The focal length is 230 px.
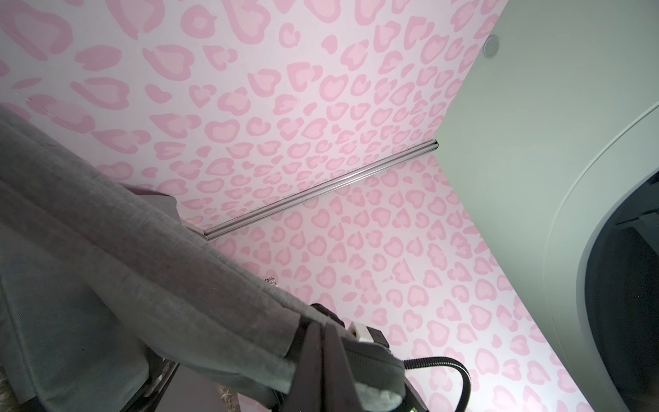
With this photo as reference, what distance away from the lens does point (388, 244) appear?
2.789 ft

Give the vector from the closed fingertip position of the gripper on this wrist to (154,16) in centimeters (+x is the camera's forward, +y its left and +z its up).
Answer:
(20.8, 22.0, 28.4)

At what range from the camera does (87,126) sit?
0.383 meters

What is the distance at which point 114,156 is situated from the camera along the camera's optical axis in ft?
1.467

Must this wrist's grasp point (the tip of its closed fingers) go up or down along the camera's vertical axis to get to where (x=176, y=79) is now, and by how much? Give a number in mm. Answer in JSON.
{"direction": "up", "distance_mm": 245}

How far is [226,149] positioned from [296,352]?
540 mm

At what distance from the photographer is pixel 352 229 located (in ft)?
2.858

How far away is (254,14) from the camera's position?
349mm

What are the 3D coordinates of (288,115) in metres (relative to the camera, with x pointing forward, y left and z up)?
(0.545, 0.078, 0.200)

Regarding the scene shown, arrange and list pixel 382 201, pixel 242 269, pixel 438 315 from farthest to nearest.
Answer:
pixel 382 201, pixel 438 315, pixel 242 269

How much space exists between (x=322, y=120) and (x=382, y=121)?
22.4 centimetres

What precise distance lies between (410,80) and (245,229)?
2.331 feet

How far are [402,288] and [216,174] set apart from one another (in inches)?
26.95

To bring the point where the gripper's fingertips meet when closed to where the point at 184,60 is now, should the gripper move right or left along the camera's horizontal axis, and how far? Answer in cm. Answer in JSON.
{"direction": "left", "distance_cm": 21.5}

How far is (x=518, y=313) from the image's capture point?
76.5 centimetres

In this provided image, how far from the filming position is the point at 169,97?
399 mm

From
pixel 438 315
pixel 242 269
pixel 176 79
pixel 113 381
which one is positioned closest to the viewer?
pixel 242 269

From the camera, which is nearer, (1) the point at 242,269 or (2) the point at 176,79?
(1) the point at 242,269

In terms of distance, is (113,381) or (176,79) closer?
(113,381)

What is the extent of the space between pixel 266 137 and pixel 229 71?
0.185 meters

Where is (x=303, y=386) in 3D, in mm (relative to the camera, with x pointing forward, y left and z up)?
(63, 5, -46)

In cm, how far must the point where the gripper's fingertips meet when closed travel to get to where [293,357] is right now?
1.6

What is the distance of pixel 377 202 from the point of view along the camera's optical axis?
35.47 inches

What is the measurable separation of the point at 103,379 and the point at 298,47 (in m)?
0.554

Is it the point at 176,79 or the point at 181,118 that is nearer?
the point at 176,79

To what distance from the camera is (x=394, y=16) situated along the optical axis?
0.447 m

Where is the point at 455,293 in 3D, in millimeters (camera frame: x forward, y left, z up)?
(792, -461, -282)
